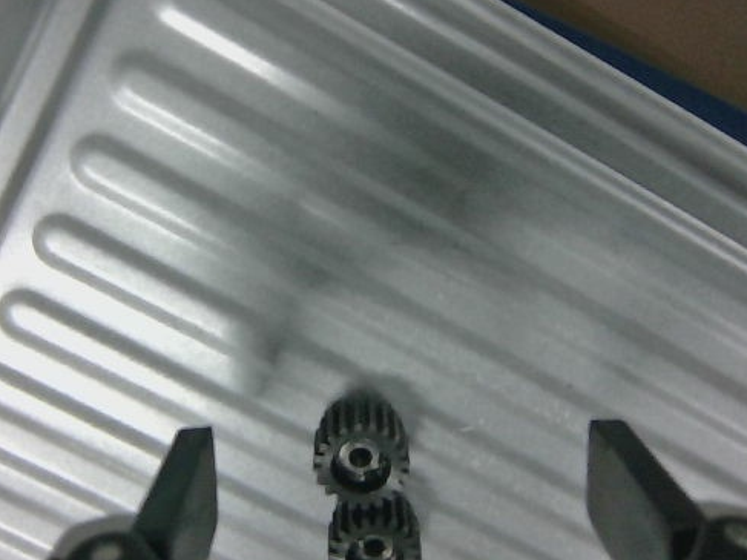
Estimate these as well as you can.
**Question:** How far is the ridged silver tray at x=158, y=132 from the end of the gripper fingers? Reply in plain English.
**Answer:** Straight-line range from the fingertips to the ridged silver tray at x=158, y=132: 8.8 centimetres.

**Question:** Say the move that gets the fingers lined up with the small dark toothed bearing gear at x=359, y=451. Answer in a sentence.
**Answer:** Aiming the tool tip at the small dark toothed bearing gear at x=359, y=451 without moving forward requires 0.9 centimetres left and 0.1 centimetres down.

